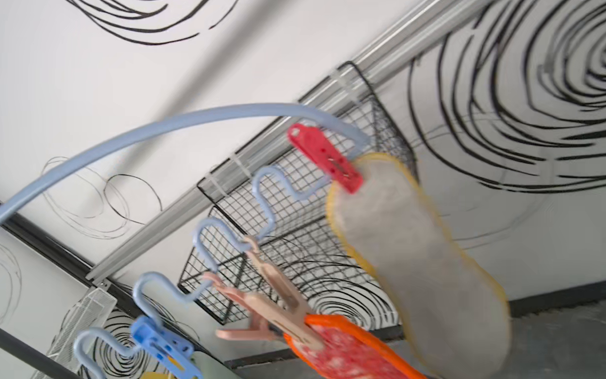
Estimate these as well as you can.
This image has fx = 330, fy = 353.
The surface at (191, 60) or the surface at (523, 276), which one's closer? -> The surface at (191, 60).
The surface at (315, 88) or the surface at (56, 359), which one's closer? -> The surface at (315, 88).
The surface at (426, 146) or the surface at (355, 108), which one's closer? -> The surface at (355, 108).
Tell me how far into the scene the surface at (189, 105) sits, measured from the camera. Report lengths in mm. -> 439 mm.
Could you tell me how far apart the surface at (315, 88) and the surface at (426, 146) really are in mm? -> 167 mm.
